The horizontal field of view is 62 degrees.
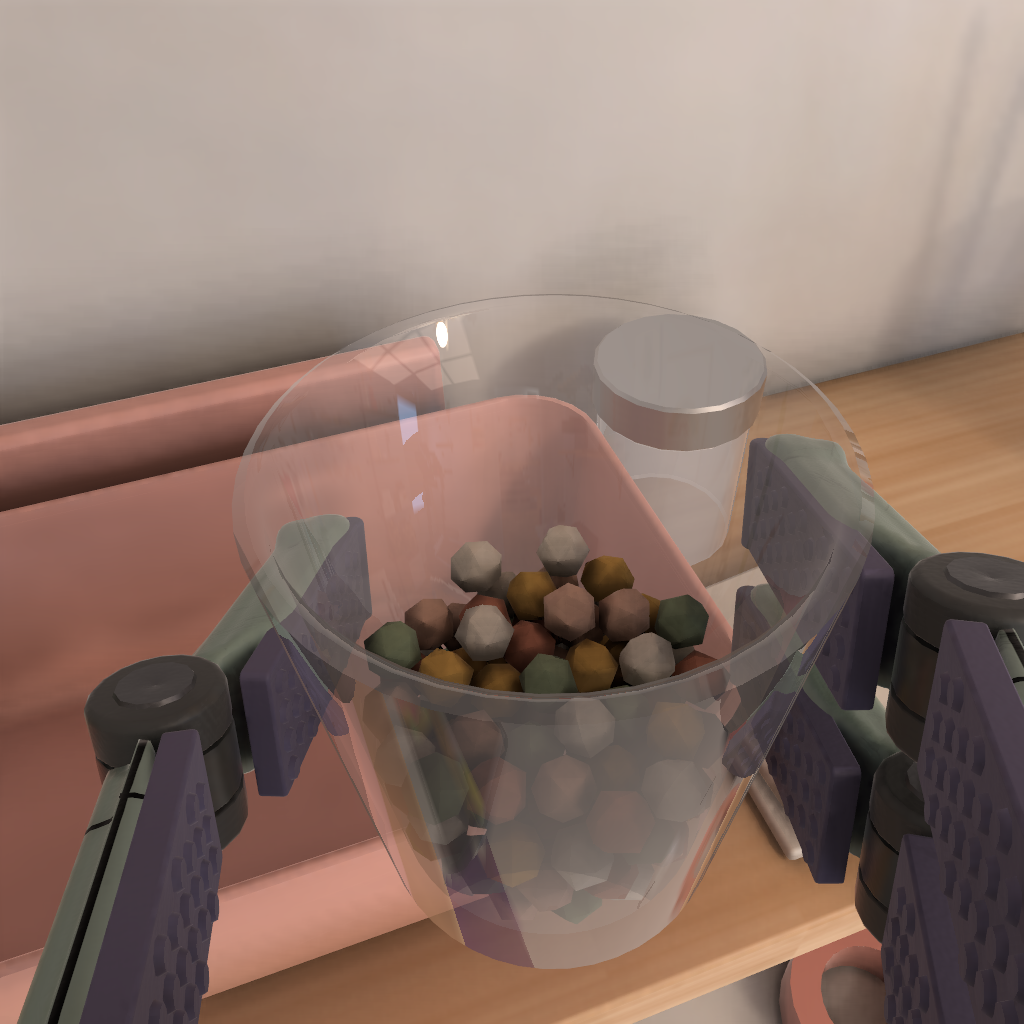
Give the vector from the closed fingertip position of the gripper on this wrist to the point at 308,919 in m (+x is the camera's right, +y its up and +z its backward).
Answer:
(-0.054, -0.081, -0.072)

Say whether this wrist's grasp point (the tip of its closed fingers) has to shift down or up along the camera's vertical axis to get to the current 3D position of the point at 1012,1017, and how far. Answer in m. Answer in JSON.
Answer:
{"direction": "down", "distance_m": 0.017}

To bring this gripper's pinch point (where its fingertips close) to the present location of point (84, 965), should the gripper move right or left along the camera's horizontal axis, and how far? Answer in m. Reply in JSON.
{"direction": "left", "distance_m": 0.038}

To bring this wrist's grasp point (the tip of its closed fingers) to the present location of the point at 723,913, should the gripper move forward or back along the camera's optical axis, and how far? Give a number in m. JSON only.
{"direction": "forward", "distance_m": 0.113}

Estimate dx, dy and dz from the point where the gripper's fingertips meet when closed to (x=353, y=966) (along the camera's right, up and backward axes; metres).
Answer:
(-0.050, -0.110, -0.106)

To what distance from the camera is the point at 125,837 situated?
7.5 cm

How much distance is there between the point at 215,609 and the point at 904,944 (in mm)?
256

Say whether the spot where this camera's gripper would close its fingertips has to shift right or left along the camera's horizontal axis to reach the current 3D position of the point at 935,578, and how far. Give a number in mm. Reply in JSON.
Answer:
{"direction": "right", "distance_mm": 37}

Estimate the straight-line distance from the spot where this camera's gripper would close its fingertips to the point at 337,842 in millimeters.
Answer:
164

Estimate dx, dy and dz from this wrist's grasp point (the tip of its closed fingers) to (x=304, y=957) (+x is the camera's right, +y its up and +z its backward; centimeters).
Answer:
(-6.1, -10.3, -9.8)

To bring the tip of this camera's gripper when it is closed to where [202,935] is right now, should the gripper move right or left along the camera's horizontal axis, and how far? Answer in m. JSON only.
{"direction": "left", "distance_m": 0.035}

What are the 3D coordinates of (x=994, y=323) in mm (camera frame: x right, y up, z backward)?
(245, 96, -435)

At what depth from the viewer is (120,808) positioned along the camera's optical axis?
7.9cm

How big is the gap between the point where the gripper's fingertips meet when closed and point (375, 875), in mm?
99

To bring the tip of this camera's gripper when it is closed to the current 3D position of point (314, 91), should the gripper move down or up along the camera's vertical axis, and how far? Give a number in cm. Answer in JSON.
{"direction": "up", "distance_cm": 14.2}

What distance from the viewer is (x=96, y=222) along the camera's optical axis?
10.41 inches

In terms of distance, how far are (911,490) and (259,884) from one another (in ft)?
0.992

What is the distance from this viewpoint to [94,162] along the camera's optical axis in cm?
25.3

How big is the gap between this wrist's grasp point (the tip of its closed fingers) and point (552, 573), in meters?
0.009

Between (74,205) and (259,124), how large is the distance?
6.1 cm
